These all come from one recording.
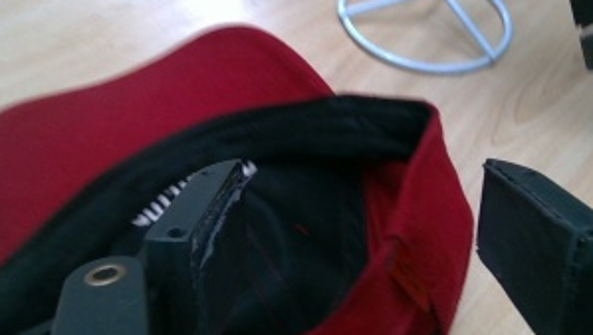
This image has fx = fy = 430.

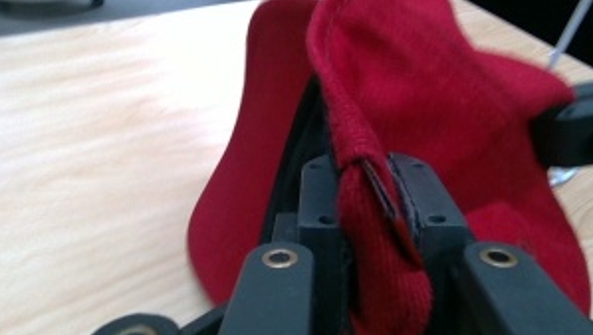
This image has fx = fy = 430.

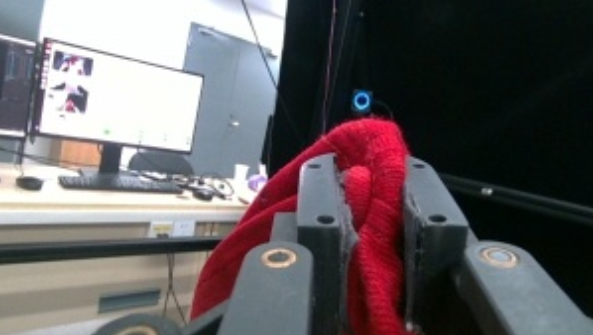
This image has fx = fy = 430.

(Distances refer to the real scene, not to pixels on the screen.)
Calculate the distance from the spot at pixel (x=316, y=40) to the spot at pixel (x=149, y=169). Close to 105.0 centimeters.
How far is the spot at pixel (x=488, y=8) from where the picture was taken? 116.2 centimeters.
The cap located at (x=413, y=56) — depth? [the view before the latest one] It's roughly 12.2 centimeters from the lens.
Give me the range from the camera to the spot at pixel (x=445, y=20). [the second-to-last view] The spot at pixel (x=445, y=20) sits about 12.8 centimeters away.
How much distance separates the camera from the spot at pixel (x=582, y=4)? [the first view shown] It's about 25.0 centimeters away.
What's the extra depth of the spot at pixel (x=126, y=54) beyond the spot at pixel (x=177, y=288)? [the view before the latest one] By about 18.8 centimeters.
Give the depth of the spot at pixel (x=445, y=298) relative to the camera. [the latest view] 8.3 centimeters or so.
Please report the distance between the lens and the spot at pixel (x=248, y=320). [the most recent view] 6.0 centimeters.
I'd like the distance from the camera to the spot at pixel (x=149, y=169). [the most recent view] Roughly 205.8 centimeters from the viewpoint.
